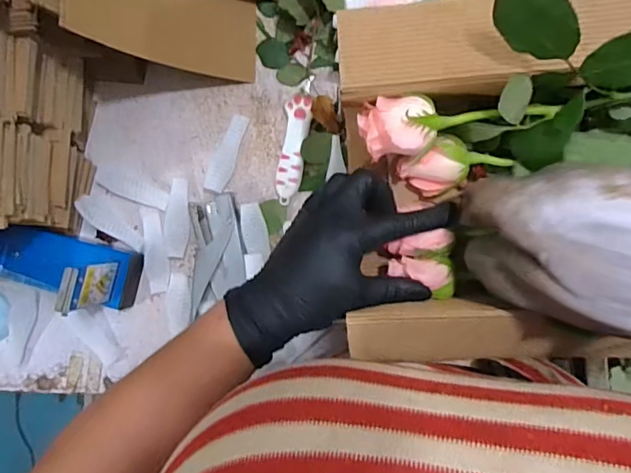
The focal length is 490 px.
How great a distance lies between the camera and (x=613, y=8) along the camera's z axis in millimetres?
317

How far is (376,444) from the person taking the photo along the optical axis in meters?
0.198

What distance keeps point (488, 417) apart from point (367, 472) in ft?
0.182

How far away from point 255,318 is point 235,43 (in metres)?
0.426

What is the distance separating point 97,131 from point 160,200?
12.5 centimetres

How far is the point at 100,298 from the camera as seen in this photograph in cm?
49.8

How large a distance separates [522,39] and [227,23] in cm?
41.8

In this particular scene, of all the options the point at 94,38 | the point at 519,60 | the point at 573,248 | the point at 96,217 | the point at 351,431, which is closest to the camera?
the point at 351,431

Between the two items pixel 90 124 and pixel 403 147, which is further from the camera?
pixel 90 124

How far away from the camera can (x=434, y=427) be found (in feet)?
0.672

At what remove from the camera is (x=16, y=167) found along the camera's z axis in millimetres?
446

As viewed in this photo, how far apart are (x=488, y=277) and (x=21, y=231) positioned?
0.492m

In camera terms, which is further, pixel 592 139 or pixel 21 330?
pixel 21 330

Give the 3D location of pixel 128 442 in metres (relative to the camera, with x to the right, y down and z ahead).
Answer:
(-0.117, 0.127, 0.315)

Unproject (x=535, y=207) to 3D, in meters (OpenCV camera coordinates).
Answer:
(0.115, -0.016, 0.266)

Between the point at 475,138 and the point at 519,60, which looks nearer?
the point at 519,60

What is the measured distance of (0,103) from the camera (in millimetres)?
426

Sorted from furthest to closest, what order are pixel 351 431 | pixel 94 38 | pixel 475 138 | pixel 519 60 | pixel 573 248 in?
pixel 94 38 → pixel 475 138 → pixel 519 60 → pixel 573 248 → pixel 351 431

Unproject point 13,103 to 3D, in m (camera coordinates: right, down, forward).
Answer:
(-0.282, -0.124, 0.438)

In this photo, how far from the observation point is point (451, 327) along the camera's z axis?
36.0 centimetres

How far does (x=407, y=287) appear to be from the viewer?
1.156 feet

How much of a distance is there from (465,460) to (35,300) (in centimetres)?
52.6

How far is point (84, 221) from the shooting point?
56.2 cm
